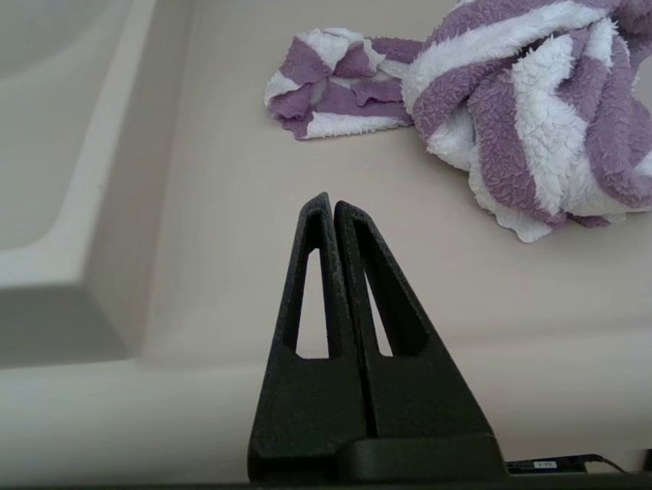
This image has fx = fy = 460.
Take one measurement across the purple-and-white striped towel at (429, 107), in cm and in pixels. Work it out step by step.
Real size: about 19.0 cm
Opposite edges: (269, 110), (643, 104)
Apparent size = sqrt((643 - 269)^2 + (110 - 104)^2) = 374 px
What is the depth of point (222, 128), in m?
0.294
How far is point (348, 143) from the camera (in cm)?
28.0
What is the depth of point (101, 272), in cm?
17.3
